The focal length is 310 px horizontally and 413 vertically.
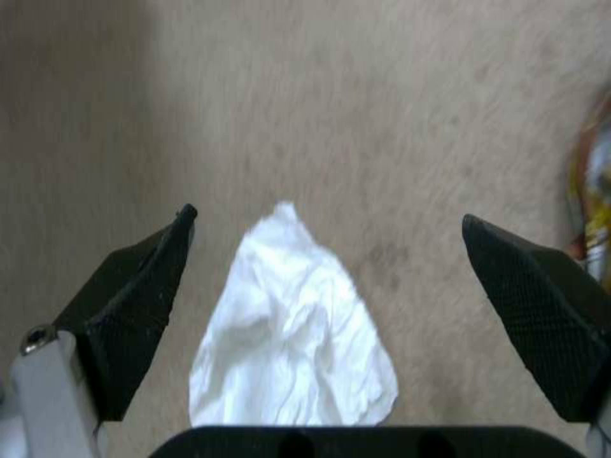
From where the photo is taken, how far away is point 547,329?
8.1cm

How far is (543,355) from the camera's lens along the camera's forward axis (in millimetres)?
83

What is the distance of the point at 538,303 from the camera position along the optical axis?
83 millimetres
